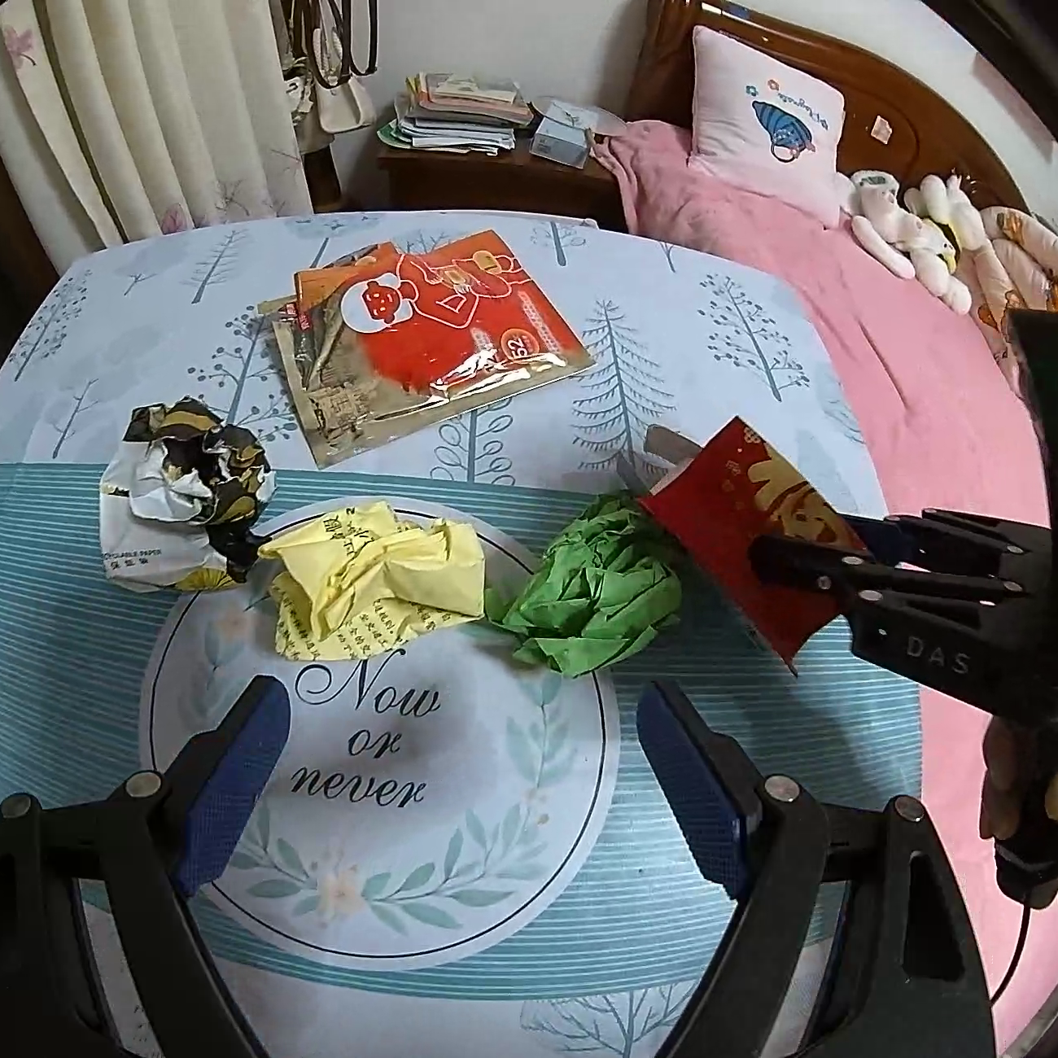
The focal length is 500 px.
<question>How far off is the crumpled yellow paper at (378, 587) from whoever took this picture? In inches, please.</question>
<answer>6.7</answer>
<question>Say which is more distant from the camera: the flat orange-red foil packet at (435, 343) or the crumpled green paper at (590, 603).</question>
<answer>flat orange-red foil packet</answer>
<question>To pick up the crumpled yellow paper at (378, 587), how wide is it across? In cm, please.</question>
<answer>7.9</answer>
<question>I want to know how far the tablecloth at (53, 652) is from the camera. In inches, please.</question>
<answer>7.4</answer>
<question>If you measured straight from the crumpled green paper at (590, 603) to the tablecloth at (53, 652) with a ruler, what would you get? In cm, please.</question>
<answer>25.1</answer>
